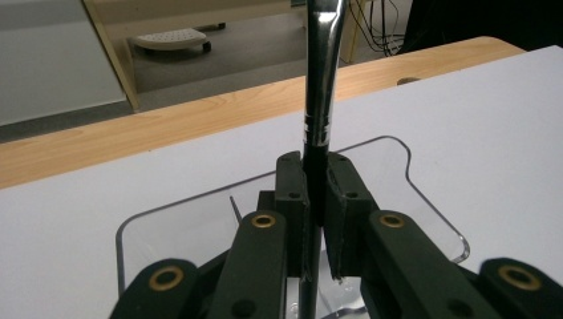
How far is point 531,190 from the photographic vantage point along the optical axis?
0.25 meters

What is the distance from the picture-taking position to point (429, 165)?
0.27 metres

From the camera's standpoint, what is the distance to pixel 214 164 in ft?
0.87

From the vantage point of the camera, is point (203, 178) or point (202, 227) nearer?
point (202, 227)

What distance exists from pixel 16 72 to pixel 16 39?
0.12 m

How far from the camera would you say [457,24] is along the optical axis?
4.031ft

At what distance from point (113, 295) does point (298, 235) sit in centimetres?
17.1

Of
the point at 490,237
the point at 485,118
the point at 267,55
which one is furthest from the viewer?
the point at 267,55

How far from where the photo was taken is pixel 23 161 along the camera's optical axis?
0.29 metres

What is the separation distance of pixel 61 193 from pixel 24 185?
0.04m

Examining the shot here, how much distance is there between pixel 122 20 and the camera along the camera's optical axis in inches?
42.84

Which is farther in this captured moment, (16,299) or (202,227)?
(16,299)

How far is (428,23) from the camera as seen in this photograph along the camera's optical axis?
48.37 inches

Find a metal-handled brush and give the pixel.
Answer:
[321, 85]

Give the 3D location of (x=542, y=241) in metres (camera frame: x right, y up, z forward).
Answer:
(0.194, -0.061, 0.214)

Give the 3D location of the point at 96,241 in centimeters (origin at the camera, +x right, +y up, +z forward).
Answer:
(-13.8, -6.0, 21.2)

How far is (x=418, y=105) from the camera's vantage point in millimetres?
331

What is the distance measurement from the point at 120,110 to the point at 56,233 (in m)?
1.25
